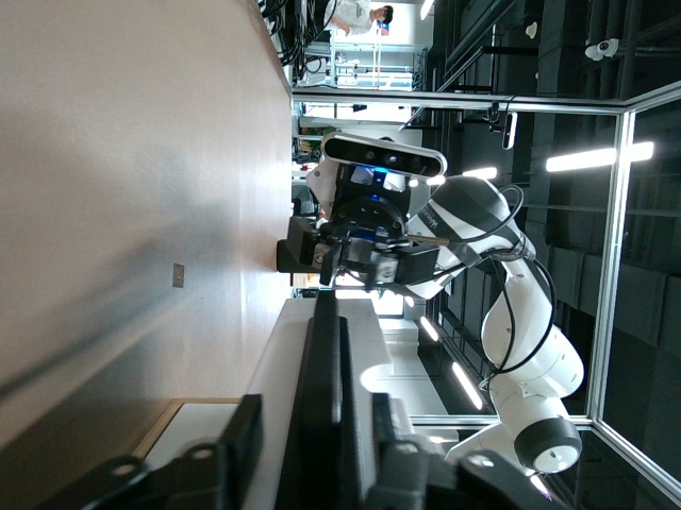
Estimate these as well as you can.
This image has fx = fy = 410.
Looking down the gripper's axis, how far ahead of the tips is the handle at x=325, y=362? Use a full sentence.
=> To be level with the handle at x=325, y=362, the gripper must still advance 21 millimetres.
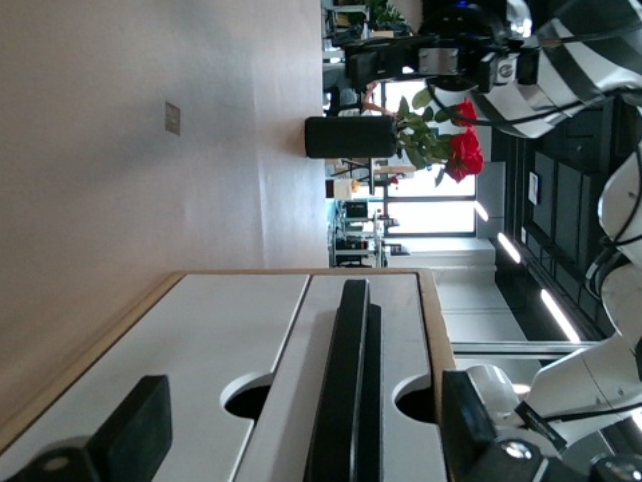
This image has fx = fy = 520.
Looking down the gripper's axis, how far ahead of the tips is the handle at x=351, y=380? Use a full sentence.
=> To be level with the handle at x=351, y=380, the gripper must still advance 44 millimetres.
